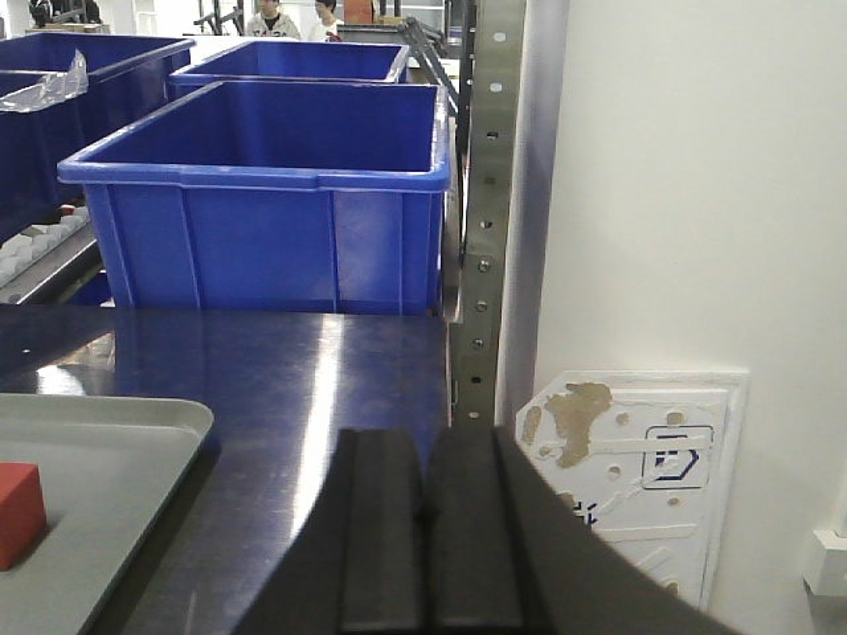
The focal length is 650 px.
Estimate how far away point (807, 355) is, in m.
0.869
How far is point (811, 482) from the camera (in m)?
0.931
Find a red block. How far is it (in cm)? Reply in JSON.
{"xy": [21, 499], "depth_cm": 31.3}
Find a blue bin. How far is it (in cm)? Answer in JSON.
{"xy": [257, 195], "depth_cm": 59.5}
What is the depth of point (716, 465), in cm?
91.1
